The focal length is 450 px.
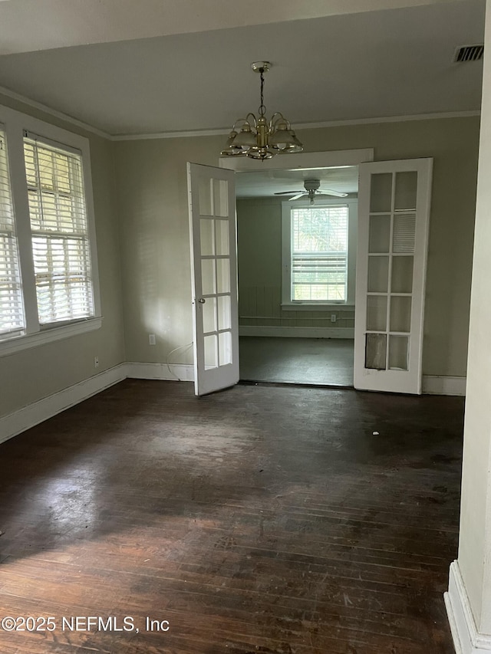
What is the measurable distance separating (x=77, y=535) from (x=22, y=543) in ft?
0.84

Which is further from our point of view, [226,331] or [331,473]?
[226,331]

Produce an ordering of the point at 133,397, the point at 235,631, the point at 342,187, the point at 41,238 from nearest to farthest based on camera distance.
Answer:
the point at 235,631, the point at 41,238, the point at 133,397, the point at 342,187

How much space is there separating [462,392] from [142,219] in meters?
3.71

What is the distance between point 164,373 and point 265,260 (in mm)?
3448

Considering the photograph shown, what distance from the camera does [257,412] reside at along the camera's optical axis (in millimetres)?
3955

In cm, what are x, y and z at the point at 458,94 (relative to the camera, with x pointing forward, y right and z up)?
(358, 170, 185)

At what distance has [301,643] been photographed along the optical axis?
5.30ft

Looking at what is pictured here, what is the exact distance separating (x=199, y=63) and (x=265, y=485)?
270cm

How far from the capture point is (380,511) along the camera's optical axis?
2.43 metres

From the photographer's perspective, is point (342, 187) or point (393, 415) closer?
point (393, 415)

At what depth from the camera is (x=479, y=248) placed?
1.49 m

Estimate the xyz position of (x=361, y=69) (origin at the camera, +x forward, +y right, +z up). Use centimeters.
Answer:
(305, 79, 175)

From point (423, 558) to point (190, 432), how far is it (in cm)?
196

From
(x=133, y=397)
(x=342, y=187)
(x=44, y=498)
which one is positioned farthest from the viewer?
(x=342, y=187)

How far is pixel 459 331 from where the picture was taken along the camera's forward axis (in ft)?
14.1

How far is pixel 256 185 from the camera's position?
6281 millimetres

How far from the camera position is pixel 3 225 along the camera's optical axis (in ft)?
10.9

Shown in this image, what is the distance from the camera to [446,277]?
4.27 meters

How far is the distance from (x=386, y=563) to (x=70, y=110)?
161 inches

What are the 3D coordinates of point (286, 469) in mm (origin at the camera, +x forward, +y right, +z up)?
(2908, 265, -922)

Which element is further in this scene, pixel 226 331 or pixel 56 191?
pixel 226 331

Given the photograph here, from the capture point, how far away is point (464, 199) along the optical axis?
13.5ft
